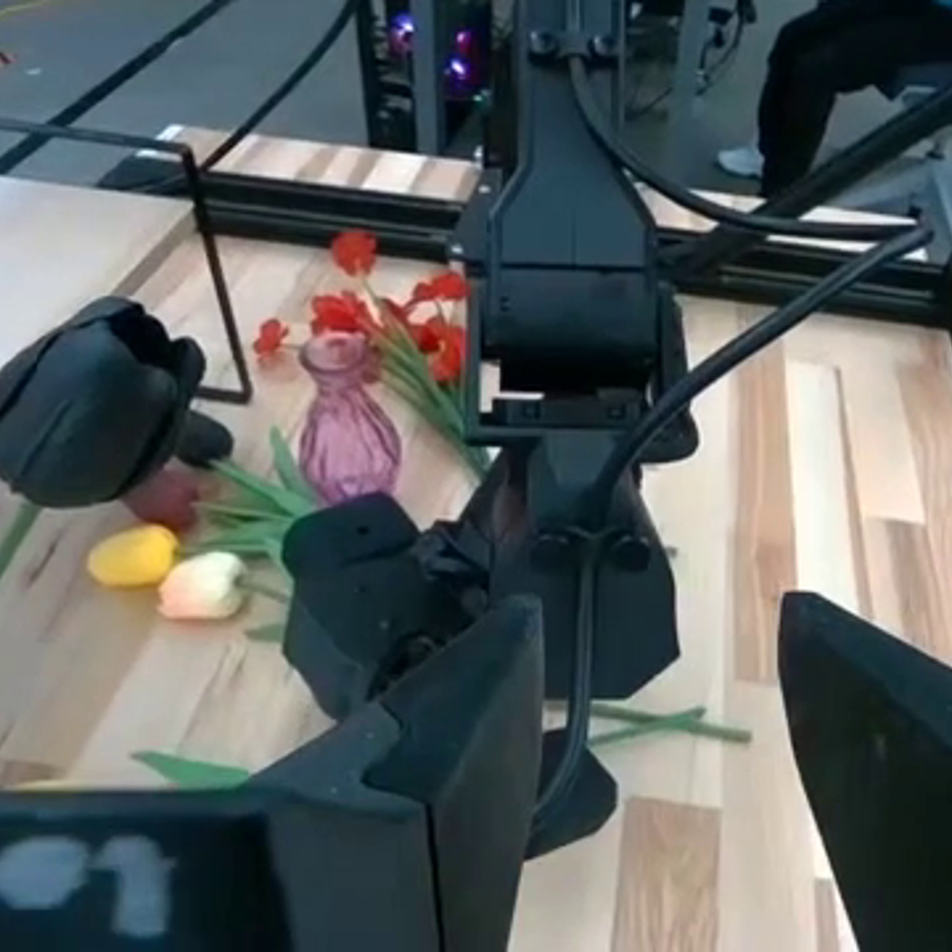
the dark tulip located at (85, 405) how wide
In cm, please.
Around 4.1 cm
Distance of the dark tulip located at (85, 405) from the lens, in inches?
Around 6.2 in
